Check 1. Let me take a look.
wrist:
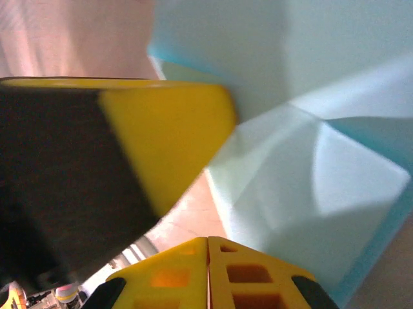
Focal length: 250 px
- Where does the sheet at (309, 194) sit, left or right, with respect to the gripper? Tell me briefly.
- Right.
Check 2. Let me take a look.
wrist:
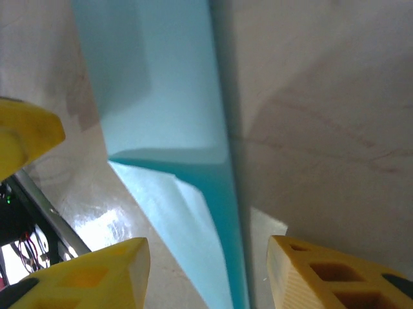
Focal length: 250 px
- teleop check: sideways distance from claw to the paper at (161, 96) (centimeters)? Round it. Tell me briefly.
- 2 centimetres to the left to line up with the paper at (161, 96).
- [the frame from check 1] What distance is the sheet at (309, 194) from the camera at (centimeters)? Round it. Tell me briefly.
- I'd say 7 centimetres.
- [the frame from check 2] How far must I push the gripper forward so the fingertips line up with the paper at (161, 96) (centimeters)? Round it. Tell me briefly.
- 6 centimetres ahead.
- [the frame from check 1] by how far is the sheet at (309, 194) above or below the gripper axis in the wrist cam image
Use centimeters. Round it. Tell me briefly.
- Moving 3 centimetres up aligns it.
